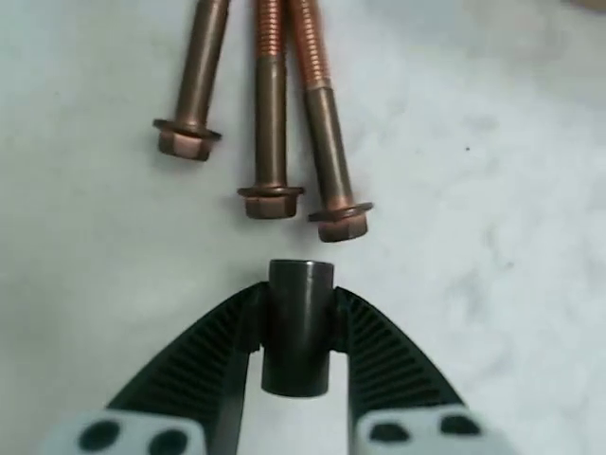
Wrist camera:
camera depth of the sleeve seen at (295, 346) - 11.4 cm
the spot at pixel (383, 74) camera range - 13.9 cm
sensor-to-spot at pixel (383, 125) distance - 14.1 cm
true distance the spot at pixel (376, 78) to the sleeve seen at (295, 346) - 8.8 cm
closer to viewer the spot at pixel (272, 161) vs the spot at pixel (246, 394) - the spot at pixel (272, 161)
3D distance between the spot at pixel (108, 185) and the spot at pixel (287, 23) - 8.0 cm
